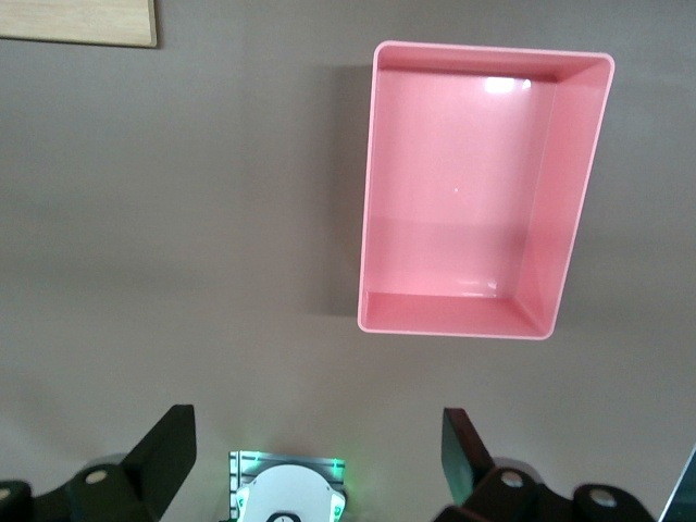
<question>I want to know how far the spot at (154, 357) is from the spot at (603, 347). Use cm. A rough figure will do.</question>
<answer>Roughly 68 cm in a straight line.</answer>
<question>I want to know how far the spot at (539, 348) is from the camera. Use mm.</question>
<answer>627 mm or so.</answer>
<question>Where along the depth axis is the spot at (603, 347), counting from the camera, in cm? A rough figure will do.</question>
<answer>It's 62 cm away.</answer>
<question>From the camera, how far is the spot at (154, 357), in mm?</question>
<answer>Approximately 644 mm.</answer>
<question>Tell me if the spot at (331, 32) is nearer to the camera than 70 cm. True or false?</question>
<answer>True</answer>
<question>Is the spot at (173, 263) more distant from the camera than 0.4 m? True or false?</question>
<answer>True</answer>
